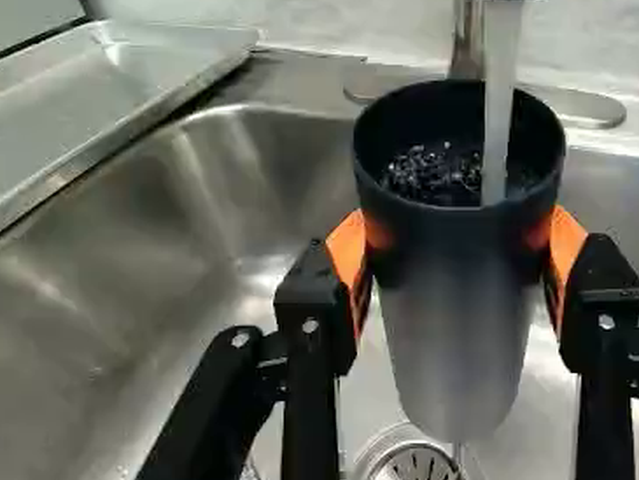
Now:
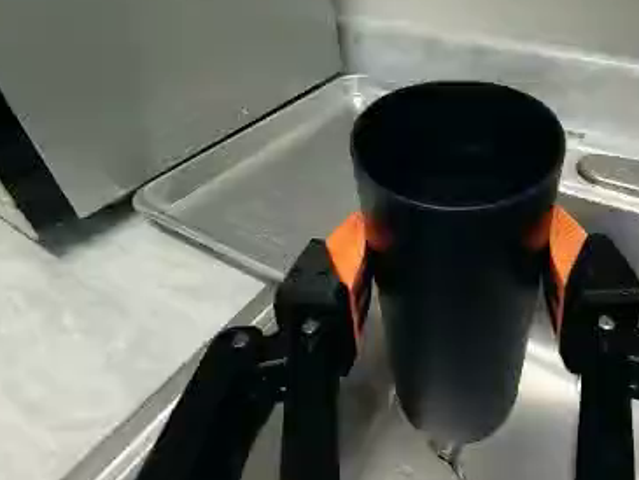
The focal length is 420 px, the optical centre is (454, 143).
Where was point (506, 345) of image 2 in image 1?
moved
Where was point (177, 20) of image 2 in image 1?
out of view
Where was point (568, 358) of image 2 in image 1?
on the gripper
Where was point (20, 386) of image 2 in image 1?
out of view
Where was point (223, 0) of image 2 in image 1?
out of view
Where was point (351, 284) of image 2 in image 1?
on the gripper
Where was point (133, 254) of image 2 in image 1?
out of view
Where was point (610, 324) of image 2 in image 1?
on the gripper
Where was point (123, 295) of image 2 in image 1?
out of view
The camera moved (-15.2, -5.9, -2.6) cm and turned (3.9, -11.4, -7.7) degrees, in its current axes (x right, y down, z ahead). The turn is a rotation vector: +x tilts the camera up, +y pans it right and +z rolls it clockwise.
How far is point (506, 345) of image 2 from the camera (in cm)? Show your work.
Same point in image 1: it moved, so can't triangulate
Estimated depth ≈ 15.6 cm
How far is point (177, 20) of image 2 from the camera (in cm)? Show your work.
Same point in image 1: out of view, so can't triangulate
Estimated depth ≈ 37.5 cm
